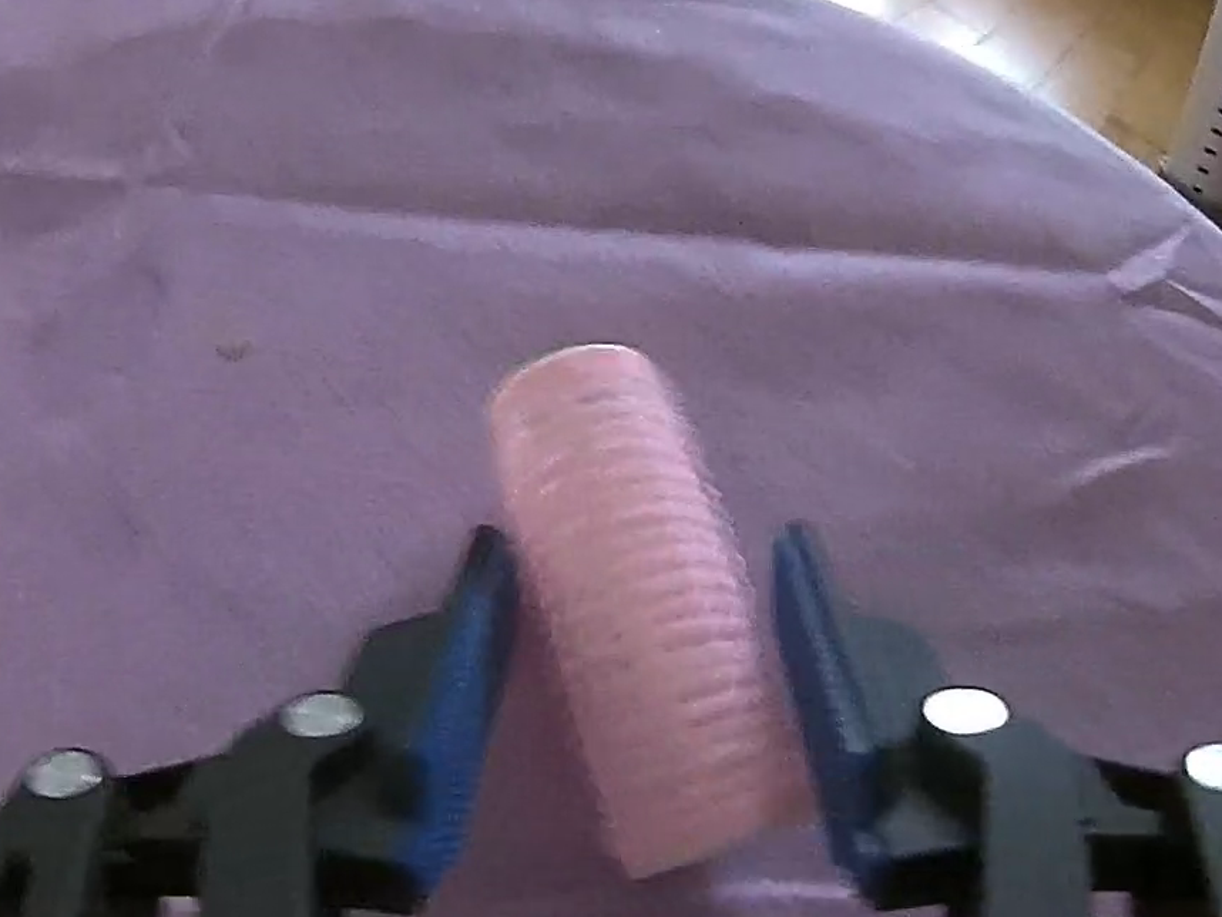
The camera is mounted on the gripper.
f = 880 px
what depth is the pink hair roller at
Answer: 10.9 centimeters
how wide the pink hair roller is?
Answer: 2.7 centimeters
